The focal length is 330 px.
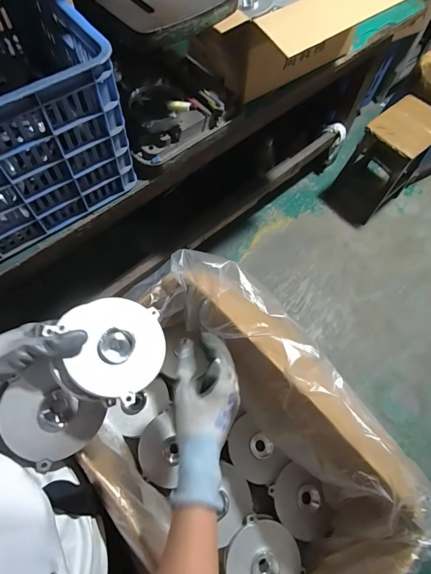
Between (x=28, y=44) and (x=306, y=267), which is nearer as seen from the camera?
(x=28, y=44)

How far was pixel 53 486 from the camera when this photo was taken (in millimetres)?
349

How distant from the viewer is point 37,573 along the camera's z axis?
0.25 metres

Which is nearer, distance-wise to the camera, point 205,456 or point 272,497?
point 205,456

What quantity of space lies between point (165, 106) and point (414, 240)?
1.38 m

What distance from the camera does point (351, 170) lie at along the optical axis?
5.418ft

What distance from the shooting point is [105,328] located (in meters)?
0.39

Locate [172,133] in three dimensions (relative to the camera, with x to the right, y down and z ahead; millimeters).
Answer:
(-103, -366, 781)

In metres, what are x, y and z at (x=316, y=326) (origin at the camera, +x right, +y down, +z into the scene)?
(0.429, 0.167, 1.404)

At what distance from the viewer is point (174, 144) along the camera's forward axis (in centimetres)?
79.3

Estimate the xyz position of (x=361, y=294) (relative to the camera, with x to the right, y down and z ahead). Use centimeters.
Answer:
(64.6, 3.0, 146.6)

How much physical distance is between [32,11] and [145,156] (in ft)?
1.30

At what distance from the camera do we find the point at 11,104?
1.551 feet

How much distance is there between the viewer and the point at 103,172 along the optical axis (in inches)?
27.40

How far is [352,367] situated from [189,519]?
46.68 inches

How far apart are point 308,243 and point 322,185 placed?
0.38 meters

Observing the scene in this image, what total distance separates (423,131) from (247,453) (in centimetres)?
137.6

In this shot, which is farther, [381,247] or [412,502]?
[381,247]

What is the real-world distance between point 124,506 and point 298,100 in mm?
1118

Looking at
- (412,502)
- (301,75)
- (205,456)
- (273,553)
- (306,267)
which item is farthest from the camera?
(306,267)

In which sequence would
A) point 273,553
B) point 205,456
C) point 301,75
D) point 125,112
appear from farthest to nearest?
point 301,75, point 125,112, point 273,553, point 205,456

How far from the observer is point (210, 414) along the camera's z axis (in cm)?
35.3

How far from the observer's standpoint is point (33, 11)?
73.3 cm
